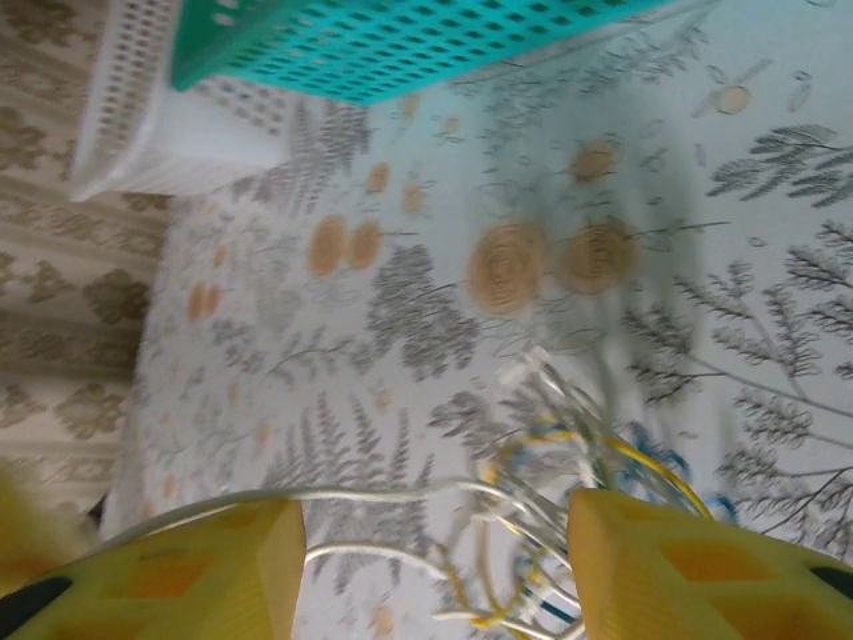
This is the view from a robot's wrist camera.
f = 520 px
> Am I, at my fingertips, closer than 17 cm to the white basket located at column 152, row 139? (Y/N)
N
> From the tips of the fingers, how far forward along the approach axis is the teal basket located at column 363, row 52 (cm)? Round it. Use a full sentence.
Only counting the approach direction, the teal basket located at column 363, row 52 is forward of the fingertip plane by 19 cm.
> What lateral offset separates the teal basket located at column 363, row 52 from the gripper's fingertips (cm)? Round it. Use a full sentence.
The TCP must translate sideways to align with the teal basket located at column 363, row 52, by 3 cm left.
> According to the camera on the gripper, do we move up or down to point at the teal basket located at column 363, row 52? Use a full sentence.
In this camera frame, the fingers aim at the teal basket located at column 363, row 52 once they move up.
